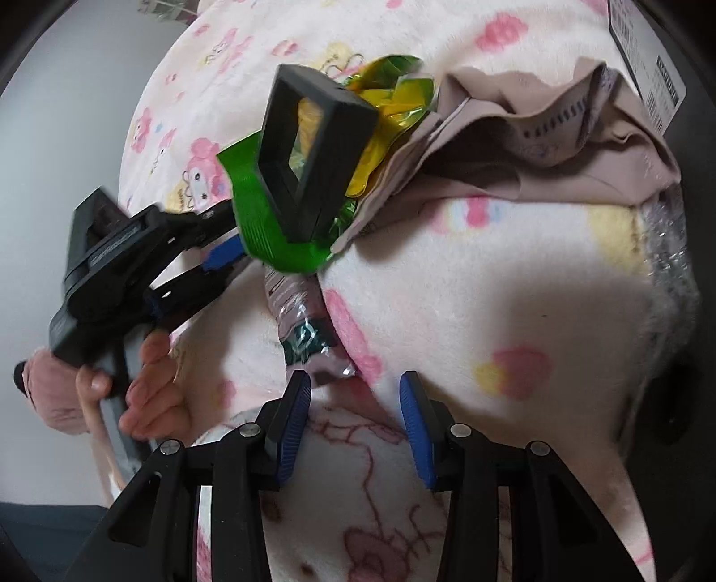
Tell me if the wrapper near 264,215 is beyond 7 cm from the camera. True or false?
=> true
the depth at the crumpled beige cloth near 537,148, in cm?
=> 6 cm
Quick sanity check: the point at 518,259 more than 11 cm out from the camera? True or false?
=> false
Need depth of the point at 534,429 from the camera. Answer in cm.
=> 7 cm
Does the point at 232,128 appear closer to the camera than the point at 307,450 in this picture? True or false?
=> false
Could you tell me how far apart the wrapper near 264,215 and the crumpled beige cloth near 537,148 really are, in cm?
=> 13 cm
